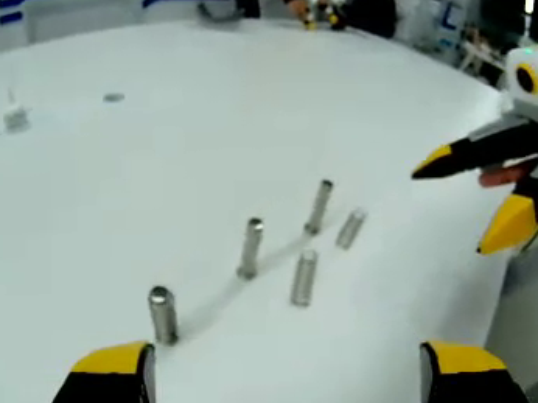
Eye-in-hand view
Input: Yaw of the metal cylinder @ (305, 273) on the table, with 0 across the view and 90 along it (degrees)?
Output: 76
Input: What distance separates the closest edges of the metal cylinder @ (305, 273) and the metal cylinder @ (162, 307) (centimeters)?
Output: 9.3
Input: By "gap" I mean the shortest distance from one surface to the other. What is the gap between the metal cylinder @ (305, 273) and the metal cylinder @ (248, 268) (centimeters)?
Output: 3.1
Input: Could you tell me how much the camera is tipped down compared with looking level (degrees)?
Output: 39
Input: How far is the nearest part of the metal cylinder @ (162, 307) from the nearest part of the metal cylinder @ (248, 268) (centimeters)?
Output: 7.3
